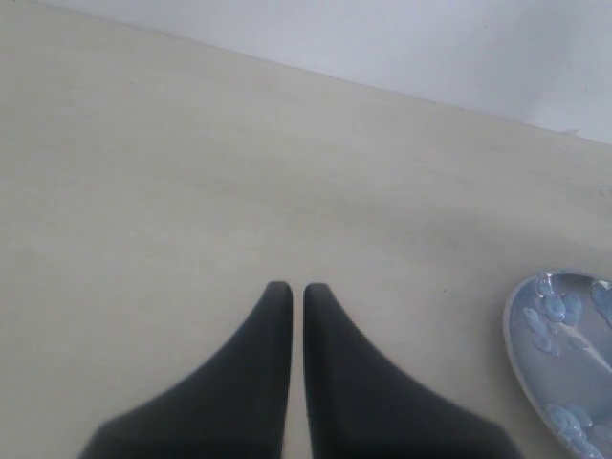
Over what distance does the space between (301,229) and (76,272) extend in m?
0.147

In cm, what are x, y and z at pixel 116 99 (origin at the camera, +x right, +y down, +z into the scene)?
(-16.4, -9.5, 41.4)

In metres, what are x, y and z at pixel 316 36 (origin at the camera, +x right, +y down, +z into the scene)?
(0.013, -0.197, 0.543)

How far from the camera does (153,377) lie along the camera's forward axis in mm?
231

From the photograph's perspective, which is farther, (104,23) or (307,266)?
(104,23)

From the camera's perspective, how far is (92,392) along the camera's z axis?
218 mm

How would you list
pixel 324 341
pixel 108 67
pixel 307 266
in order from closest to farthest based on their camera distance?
pixel 324 341, pixel 307 266, pixel 108 67

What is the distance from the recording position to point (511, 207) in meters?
0.427

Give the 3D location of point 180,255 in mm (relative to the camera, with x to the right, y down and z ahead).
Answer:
(-77, 30, 294)

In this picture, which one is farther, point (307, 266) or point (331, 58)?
point (331, 58)

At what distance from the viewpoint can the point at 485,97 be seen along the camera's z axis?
1.859ft

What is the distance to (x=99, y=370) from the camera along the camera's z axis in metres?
0.227

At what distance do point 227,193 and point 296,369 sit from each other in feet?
0.839

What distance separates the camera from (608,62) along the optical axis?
52.7 cm

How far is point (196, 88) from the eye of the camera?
18.28 inches

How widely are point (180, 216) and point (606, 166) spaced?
0.484m

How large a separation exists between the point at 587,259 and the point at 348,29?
337 mm

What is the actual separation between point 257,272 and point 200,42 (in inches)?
14.08

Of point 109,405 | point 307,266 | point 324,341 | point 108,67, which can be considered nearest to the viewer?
point 324,341

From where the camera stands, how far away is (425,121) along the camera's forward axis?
52.7 centimetres

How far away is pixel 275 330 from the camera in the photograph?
8.9 centimetres

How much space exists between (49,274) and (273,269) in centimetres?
12.7

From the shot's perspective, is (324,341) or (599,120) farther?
(599,120)
